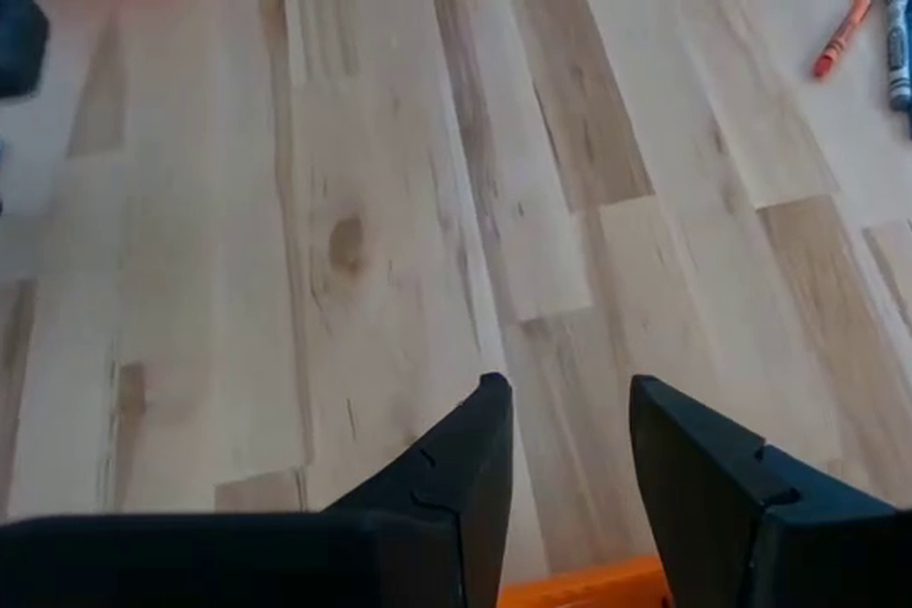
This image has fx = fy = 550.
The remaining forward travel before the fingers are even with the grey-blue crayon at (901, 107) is 8 inches.
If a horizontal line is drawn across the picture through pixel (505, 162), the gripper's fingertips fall below it.
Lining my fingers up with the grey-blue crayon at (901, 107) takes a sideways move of 7 inches to the right.
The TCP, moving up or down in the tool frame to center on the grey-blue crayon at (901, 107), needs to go 2 inches up.
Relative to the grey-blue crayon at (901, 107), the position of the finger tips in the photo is lower.
